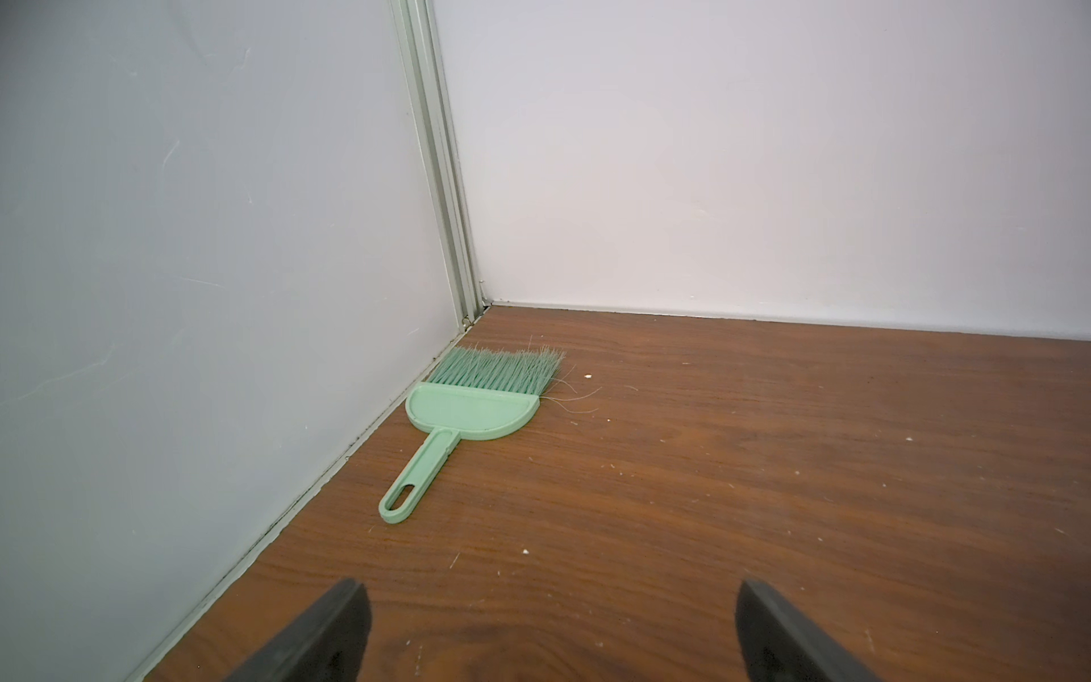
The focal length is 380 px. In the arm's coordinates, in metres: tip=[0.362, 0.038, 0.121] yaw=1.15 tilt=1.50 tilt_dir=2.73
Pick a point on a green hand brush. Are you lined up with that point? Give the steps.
Green hand brush: at (472, 407)
Where the gripper would land if lowered straight down: below the picture
Gap right in the picture: about -0.070 m
Gap up in the picture: about 0.216 m
Picture right, in the arm's axes = (cos(yaw), sin(yaw)) = (cos(1.15), sin(1.15)) = (0.408, 0.913)
Picture up, in the arm's axes = (-sin(yaw), cos(yaw)) = (-0.913, 0.408)
Move = gap right * picture right + gap up * picture up = -0.070 * (0.408, 0.913) + 0.216 * (-0.913, 0.408) = (-0.226, 0.024) m
Goal = tip + move = (0.362, 0.038) + (-0.226, 0.024) = (0.136, 0.062) m
Length of the move = sqrt((-0.226)^2 + 0.024^2) = 0.227 m
Lined up (within 0.02 m)? 0.227 >= 0.02, so no
